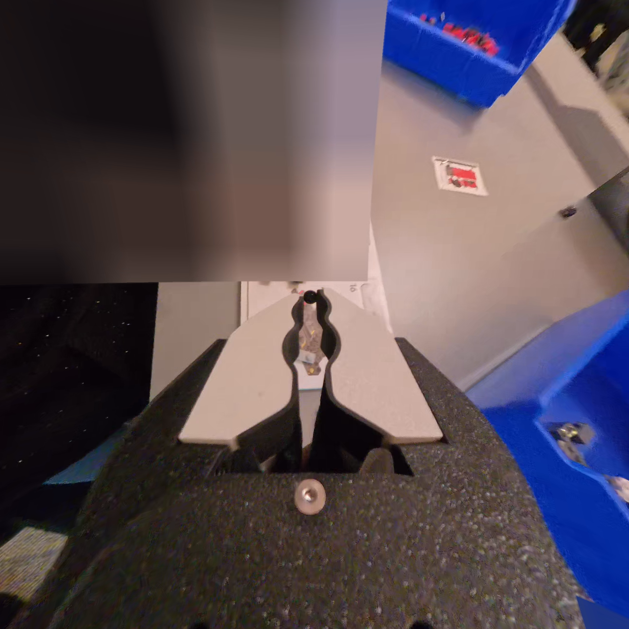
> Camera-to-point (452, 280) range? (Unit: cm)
26.8 cm
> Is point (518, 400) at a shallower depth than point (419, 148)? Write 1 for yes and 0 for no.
1
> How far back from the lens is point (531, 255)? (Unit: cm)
30.4 cm
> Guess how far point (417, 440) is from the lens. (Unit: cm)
6.3 cm
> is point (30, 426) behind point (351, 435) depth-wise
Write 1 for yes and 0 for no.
1
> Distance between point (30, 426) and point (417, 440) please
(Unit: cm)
27.9 cm
